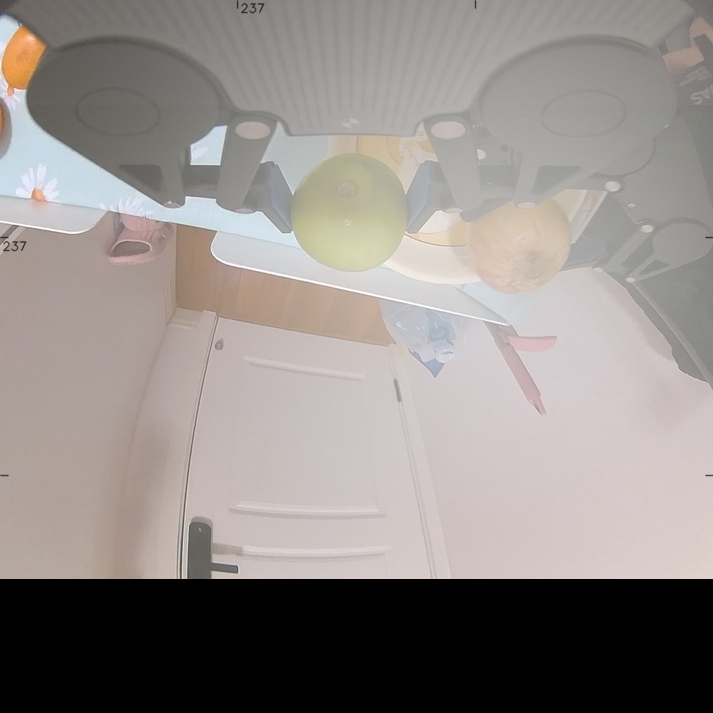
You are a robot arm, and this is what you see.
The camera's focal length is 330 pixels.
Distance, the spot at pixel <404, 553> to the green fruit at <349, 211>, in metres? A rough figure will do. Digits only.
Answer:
1.11
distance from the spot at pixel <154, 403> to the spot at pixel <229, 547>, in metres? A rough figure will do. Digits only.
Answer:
0.52
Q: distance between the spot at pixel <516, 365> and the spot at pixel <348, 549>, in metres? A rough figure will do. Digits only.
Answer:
0.79
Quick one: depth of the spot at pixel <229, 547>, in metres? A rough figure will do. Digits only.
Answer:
0.69
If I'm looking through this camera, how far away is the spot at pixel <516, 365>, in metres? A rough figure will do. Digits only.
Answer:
0.42
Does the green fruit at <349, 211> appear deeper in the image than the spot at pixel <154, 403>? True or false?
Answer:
false
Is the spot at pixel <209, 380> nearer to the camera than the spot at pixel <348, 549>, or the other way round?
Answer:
spot at pixel <348, 549>
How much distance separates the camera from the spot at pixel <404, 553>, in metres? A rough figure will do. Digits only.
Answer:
0.84
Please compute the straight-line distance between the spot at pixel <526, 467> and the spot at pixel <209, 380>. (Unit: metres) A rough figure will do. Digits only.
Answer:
1.03
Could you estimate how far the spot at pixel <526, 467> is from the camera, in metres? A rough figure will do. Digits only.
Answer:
0.70
